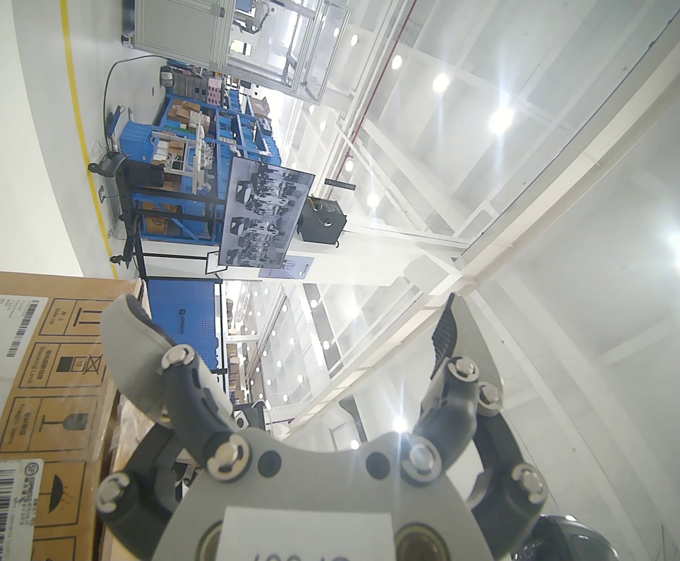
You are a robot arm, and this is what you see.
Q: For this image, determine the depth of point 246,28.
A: 2.45 meters.
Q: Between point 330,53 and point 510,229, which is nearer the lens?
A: Point 330,53.
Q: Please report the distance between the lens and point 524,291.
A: 6.40 meters.
